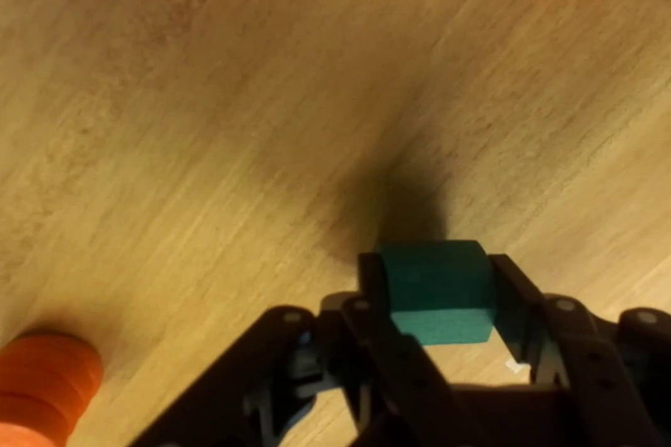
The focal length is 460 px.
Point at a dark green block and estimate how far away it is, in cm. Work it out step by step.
Location: (440, 284)
Edges: (435, 241), (439, 344)
Span in pixels = √((439 - 435)² + (344 - 241)²) = 103 px
Physical span ≈ 3.6 cm
Depth = focal length × physical span / span in pixels = 460 × 3.6 / 103 = 16.1 cm
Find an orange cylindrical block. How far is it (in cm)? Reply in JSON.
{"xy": [17, 407], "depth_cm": 14.1}
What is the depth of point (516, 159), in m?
0.18
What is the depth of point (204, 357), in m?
0.20
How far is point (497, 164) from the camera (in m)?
0.18
